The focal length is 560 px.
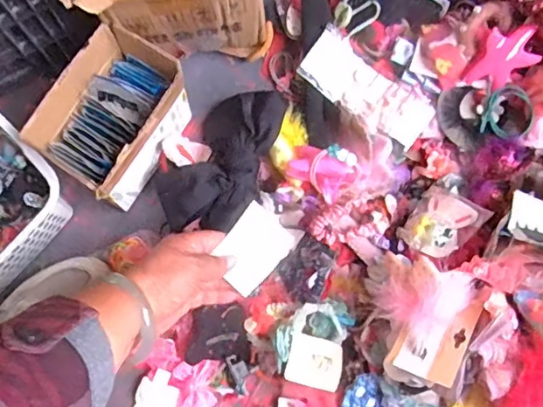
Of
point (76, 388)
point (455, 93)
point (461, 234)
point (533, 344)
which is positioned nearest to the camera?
point (76, 388)

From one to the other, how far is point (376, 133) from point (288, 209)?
0.412ft

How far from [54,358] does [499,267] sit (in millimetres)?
373

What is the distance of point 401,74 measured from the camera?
0.614 metres

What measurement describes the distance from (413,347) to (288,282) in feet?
0.464

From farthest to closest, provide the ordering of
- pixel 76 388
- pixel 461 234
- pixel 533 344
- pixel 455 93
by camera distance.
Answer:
pixel 455 93, pixel 461 234, pixel 533 344, pixel 76 388

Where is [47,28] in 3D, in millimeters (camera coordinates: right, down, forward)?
(-227, -177, 567)

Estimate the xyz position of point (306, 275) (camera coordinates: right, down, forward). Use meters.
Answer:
(0.036, 0.073, 0.570)

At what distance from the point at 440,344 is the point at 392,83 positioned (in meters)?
0.281

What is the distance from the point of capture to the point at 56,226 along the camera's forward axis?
22.72 inches

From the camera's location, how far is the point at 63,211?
0.596 meters

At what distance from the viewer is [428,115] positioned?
0.609 m

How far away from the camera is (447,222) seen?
21.34 inches

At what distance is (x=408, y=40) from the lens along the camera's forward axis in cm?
62.5

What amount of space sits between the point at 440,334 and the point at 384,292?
0.203ft

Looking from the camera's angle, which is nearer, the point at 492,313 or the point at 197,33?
the point at 492,313

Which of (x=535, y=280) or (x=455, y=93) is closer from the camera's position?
(x=535, y=280)

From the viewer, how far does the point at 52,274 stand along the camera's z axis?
0.567 meters

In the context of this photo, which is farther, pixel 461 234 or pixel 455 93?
pixel 455 93

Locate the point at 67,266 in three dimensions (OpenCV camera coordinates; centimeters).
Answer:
(-20.8, 6.5, 57.1)

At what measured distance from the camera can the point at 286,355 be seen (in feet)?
1.740

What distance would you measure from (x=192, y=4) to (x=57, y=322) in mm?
305

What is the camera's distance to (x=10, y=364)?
0.315 meters
